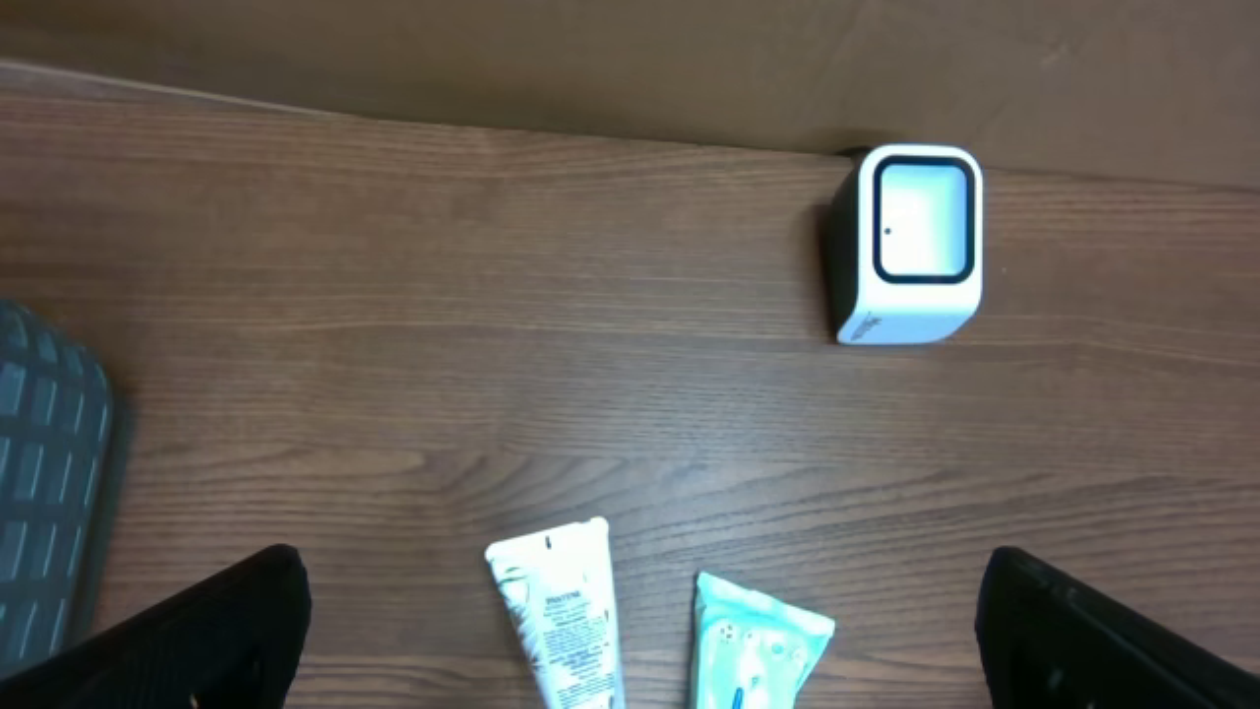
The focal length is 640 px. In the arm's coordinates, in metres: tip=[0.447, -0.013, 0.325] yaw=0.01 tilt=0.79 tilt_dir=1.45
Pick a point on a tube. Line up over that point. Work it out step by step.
Tube: at (548, 564)
Spot straight below the gripper: (563, 574)
Error right in the picture ≈ -0.010 m
Error up in the picture ≈ 0.006 m
Picture right, in the arm's axes = (cos(yaw), sin(yaw)) = (cos(0.01), sin(0.01)) = (1.000, 0.010)
Picture up, in the arm's axes = (-sin(yaw), cos(yaw)) = (-0.010, 1.000)
Move = error right · picture right + error up · picture up = -0.010 · (1.000, 0.010) + 0.006 · (-0.010, 1.000) = (-0.010, 0.006) m
New position = tip + move = (0.447, -0.013) + (-0.010, 0.006) = (0.437, -0.007) m
Distance to move = √((-0.010)² + 0.006²) = 0.012 m
Lined up already (within 0.02 m)? 0.012 < 0.02, so yes
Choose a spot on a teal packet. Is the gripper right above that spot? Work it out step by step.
Teal packet: at (762, 639)
Spot straight below the gripper: (563, 574)
Error right in the picture ≈ 0.122 m
Error up in the picture ≈ -0.036 m
Picture right, in the arm's axes = (cos(yaw), sin(yaw)) = (cos(0.01), sin(0.01)) = (1.000, 0.010)
Picture up, in the arm's axes = (-sin(yaw), cos(yaw)) = (-0.010, 1.000)
Move = error right · picture right + error up · picture up = 0.122 · (1.000, 0.010) + (-0.036) · (-0.010, 1.000) = (0.122, -0.035) m
New position = tip + move = (0.447, -0.013) + (0.122, -0.035) = (0.569, -0.048) m
Distance to move = √(0.122² + (-0.035)²) = 0.127 m
Lined up (within 0.02 m)? 0.127 ≥ 0.02, so no
